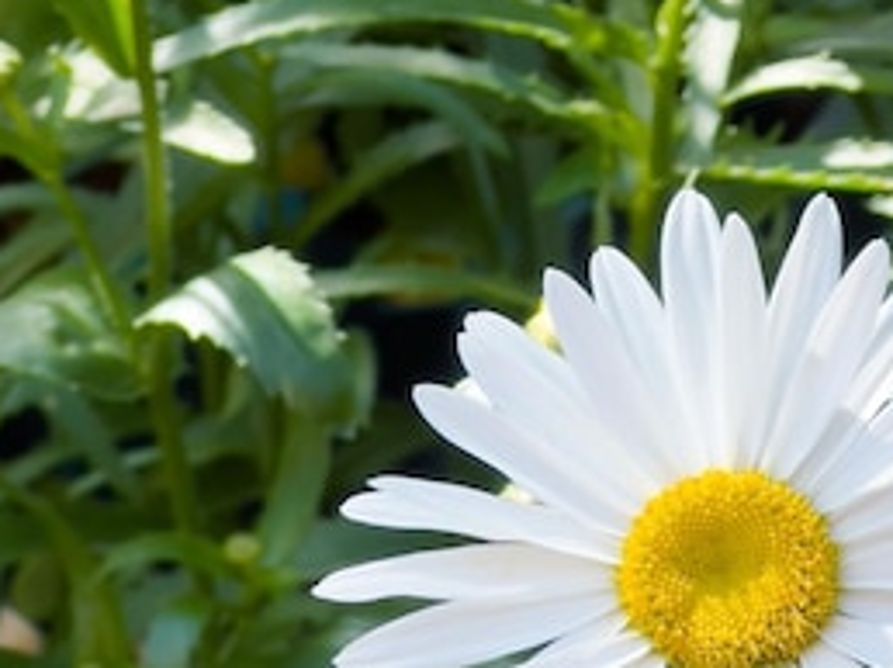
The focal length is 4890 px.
Along the camera's viewing axis, the daisy with white petals seen at (742, 583) is 450 mm out.
